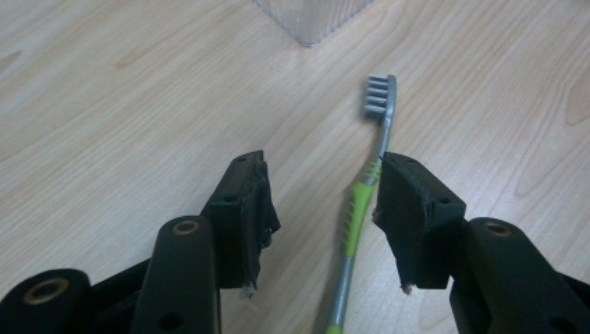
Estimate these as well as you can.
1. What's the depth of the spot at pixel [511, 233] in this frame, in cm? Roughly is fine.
The depth at the spot at pixel [511, 233] is 7cm.
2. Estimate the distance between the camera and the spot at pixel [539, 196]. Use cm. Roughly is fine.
From the look of it, the spot at pixel [539, 196] is 16cm from the camera.
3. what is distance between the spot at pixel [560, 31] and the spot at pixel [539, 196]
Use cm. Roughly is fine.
Taking depth into account, the spot at pixel [560, 31] and the spot at pixel [539, 196] are 12cm apart.
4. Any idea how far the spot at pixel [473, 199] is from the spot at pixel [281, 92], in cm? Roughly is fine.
A string stretched from the spot at pixel [473, 199] to the spot at pixel [281, 92] would measure 12cm.
